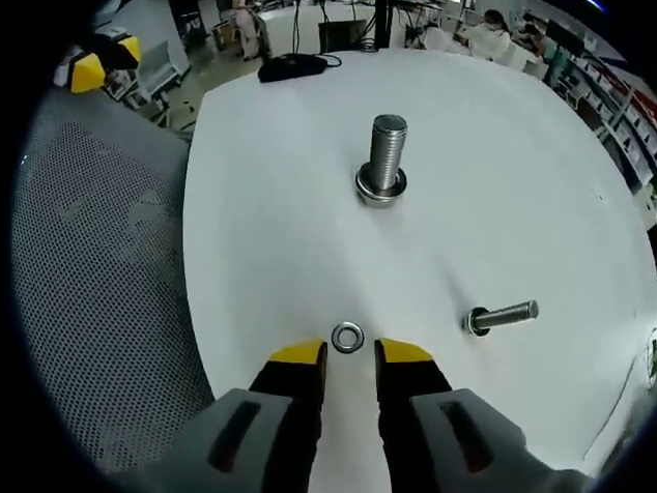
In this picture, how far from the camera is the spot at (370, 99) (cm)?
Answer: 21.9 cm.
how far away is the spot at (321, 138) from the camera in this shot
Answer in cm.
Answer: 19.4 cm.
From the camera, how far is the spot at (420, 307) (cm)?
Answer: 12.7 cm.
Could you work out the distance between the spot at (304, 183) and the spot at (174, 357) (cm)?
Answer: 18.2 cm.
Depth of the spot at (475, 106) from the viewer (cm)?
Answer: 21.4 cm.
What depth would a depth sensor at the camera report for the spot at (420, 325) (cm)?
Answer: 12.3 cm.
